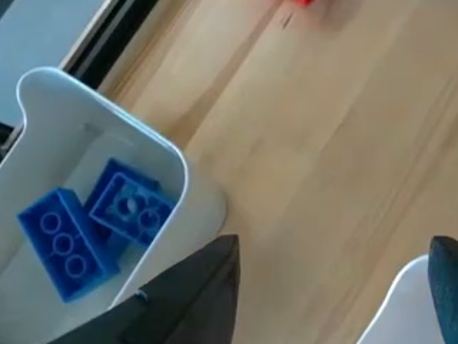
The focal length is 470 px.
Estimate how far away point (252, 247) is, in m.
0.311
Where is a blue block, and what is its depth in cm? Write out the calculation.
Location: (78, 261)
Endpoints: (39, 199), (94, 286)
Span in pixels = sqrt((94 - 39)^2 + (286 - 199)^2) = 103 px
Actual span ≈ 6.7 cm
Distance = focal length * actual span / span in pixels = 470 * 6.7 / 103 = 30.6 cm
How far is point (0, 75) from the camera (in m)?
1.515
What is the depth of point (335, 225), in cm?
30.2
